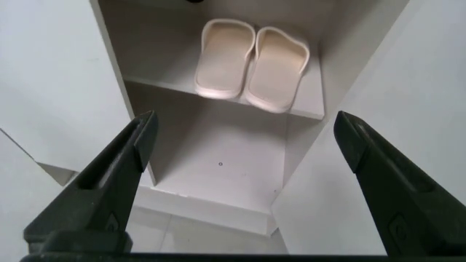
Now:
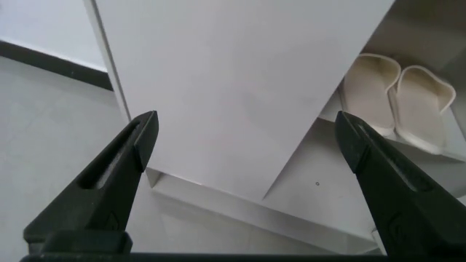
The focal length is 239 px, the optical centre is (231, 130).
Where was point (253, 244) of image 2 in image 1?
[170, 234]
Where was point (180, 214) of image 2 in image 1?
hidden
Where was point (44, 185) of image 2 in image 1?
out of view
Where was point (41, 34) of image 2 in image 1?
out of view
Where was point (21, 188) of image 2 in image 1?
out of view
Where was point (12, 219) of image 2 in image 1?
out of view
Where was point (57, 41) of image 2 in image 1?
out of view
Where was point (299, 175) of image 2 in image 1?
[204, 158]
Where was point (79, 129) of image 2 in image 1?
out of view
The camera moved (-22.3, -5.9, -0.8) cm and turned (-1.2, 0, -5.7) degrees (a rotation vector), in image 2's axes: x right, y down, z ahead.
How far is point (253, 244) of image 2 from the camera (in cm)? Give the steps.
Match in image 1: (170, 234)
Lens distortion: small
Corrected for the turn = (170, 234) rotated by (1.2, 0, 5.7) degrees = (161, 222)
Disparity in x = 161 − 253 = -92 px
Pixels from centre = 161 − 231 = -70 px
Depth = (focal length × move right − pixels from centre × move ahead) ÷ disparity = (239 × (-22.3) − (-70) × (-0.8)) ÷ (-92) = (-5329.7 − 56) ÷ (-92) = -5385.7 ÷ (-92) = 58.5 cm
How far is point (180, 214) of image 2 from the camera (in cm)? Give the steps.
Match in image 1: hidden, so can't triangulate
Depth by eye ≈ 60.2 cm
